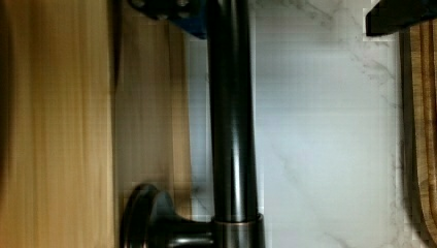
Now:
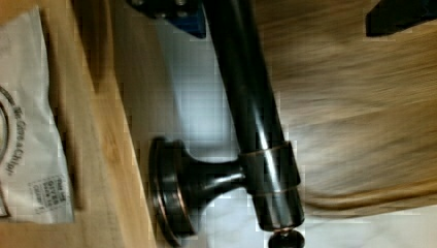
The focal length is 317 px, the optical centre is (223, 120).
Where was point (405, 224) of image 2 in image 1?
out of view
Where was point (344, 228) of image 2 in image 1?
out of view
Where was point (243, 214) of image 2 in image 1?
out of view
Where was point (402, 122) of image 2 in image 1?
out of view
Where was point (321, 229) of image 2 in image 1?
out of view
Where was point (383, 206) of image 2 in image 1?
out of view
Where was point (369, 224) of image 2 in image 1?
out of view
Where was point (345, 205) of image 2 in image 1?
out of view
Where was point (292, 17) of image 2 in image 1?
out of view
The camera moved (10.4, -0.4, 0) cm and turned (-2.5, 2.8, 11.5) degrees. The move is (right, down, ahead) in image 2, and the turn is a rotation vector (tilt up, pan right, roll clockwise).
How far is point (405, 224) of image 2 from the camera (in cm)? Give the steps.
Match in image 1: out of view, so can't triangulate
Depth ≈ 22.1 cm
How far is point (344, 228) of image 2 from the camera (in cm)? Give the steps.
Match in image 1: out of view, so can't triangulate
Depth ≈ 22.5 cm
